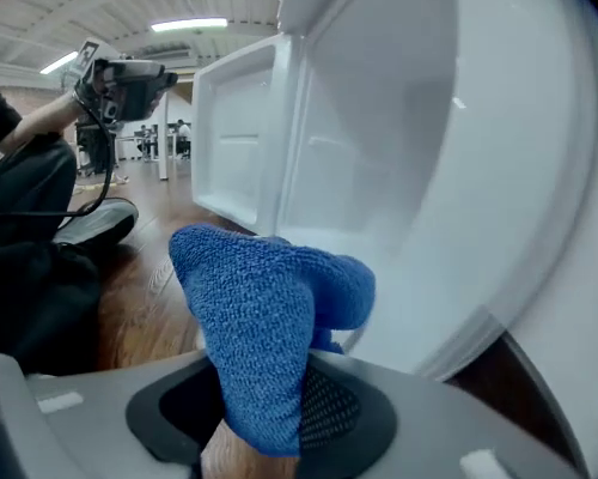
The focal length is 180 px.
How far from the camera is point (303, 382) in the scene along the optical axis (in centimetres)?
7.1

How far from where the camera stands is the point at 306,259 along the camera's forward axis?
0.081 m

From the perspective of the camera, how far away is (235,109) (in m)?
0.346

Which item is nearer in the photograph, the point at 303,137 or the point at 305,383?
the point at 305,383

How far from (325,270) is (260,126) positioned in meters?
0.341

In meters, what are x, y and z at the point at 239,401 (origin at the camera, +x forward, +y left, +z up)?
(0.059, 0.024, -0.073)

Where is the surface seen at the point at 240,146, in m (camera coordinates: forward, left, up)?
(0.364, 0.119, 0.204)

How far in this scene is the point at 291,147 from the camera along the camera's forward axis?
275 mm

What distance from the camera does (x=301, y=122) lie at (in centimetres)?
25.5

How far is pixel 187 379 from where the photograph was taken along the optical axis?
0.049 metres

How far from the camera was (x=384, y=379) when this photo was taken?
0.059 meters

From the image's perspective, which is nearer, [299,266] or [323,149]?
[299,266]

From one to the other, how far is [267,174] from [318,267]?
0.878 ft

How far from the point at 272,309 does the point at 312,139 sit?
266 millimetres

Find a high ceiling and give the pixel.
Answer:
(42, 13)

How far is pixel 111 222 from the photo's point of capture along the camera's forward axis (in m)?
0.254

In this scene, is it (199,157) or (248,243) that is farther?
(199,157)

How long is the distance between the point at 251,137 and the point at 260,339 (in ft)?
1.239
